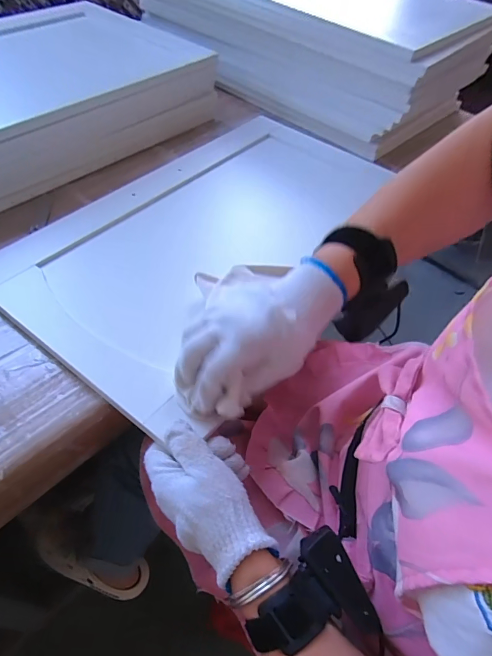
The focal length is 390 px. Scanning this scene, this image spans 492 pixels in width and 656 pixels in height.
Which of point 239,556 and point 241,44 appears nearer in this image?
point 239,556

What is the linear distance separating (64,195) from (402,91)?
20.09 inches

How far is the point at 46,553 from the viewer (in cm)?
61.1

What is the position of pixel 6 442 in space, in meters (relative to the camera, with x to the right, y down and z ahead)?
(-0.209, 0.102, 0.295)

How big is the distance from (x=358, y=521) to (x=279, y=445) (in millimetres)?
122

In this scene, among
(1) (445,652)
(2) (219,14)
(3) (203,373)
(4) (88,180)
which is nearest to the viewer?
(1) (445,652)

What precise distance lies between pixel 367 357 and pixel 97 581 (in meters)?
0.61

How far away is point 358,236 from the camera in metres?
0.36

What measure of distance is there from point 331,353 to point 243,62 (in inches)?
24.08

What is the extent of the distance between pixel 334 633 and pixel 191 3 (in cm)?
98.3

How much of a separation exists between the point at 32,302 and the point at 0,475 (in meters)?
0.19

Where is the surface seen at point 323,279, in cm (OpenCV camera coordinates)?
(5.9, -3.1, 34.4)

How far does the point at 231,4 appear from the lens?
2.521 feet

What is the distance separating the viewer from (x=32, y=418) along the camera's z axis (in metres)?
0.32

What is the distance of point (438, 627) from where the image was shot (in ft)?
0.62

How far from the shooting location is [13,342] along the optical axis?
376 millimetres

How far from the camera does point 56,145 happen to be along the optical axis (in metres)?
0.55

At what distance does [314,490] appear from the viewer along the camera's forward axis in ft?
1.19

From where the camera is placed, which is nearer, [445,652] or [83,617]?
[445,652]

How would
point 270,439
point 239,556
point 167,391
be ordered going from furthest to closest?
point 270,439
point 167,391
point 239,556

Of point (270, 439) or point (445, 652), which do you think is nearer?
point (445, 652)

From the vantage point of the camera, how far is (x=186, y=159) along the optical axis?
643 millimetres

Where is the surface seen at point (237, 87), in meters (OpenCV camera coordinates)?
(-0.034, -0.441, 0.856)
